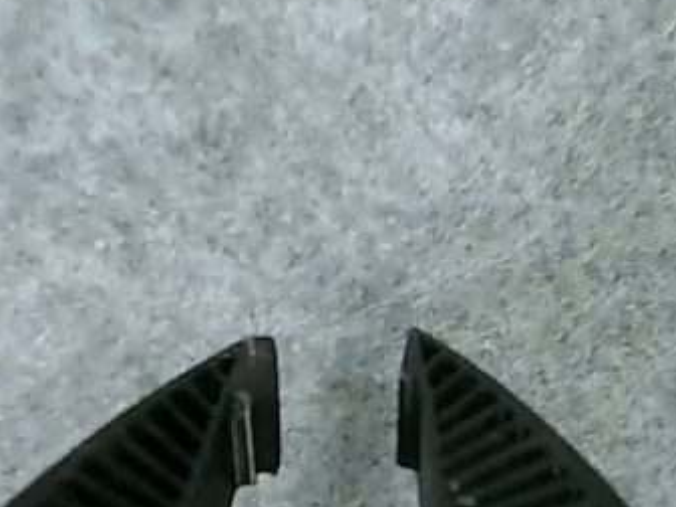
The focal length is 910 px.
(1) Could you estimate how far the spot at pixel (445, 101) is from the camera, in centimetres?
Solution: about 15 cm
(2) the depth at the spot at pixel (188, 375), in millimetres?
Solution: about 119 mm
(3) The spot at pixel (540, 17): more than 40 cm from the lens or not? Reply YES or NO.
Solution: NO
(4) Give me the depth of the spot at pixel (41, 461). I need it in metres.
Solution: about 0.15 m
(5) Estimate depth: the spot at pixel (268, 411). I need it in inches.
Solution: about 5 in
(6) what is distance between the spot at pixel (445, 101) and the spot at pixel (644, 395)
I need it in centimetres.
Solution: about 7 cm
